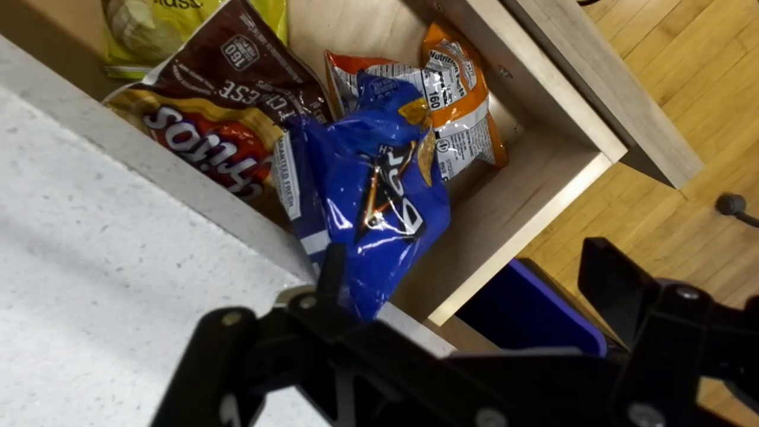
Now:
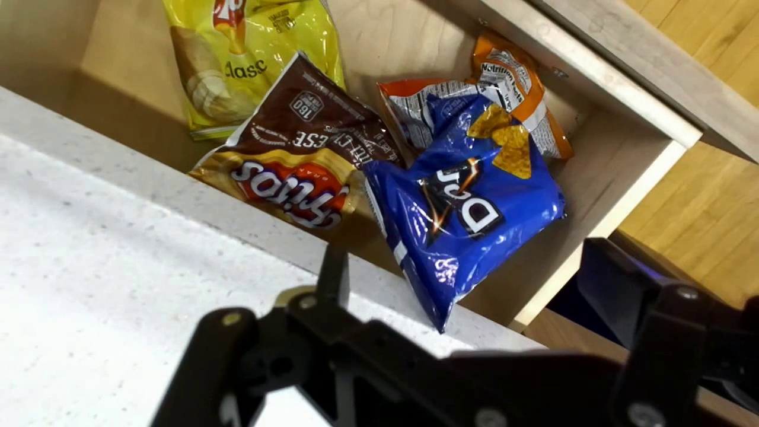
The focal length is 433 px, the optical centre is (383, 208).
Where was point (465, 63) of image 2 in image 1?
[415, 50]
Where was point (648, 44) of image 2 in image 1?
[589, 45]
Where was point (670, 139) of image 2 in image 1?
[598, 150]
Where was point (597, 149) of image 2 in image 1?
[530, 158]
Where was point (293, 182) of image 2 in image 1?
[214, 140]
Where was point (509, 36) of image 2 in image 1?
[461, 25]
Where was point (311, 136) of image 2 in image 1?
[240, 89]
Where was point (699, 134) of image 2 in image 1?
[625, 150]
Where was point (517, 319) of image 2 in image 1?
[431, 319]
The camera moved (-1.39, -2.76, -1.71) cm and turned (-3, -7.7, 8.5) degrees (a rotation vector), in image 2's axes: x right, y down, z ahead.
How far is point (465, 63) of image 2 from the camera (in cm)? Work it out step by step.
Same point in image 1: (415, 50)
Lens distortion: small
With the camera's turn undone = (415, 50) rotated by (3, 7.7, -8.5) degrees = (449, 14)
Disparity in y = 14 − 63 = -49 px
Pixels from centre = 14 − 208 = -194 px
Depth = (focal length × move down − pixels from centre × move ahead) ÷ disparity = (433 × (-2.76) − (-194) × (-1.71)) ÷ (-49) = (-1195.08 − 331.74) ÷ (-49) = -1526.82 ÷ (-49) = 31.2 cm
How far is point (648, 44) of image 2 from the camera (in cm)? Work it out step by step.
Same point in image 1: (589, 45)
Lens distortion: small
With the camera's turn undone = (589, 45) rotated by (3, 7.7, -8.5) degrees = (640, -31)
Disparity in y = -31 − 44 = -75 px
Pixels from centre = -31 − 208 = -239 px
Depth = (focal length × move down − pixels from centre × move ahead) ÷ disparity = (433 × (-2.76) − (-239) × (-1.71)) ÷ (-75) = (-1195.08 − 408.69) ÷ (-75) = -1603.77 ÷ (-75) = 21.4 cm
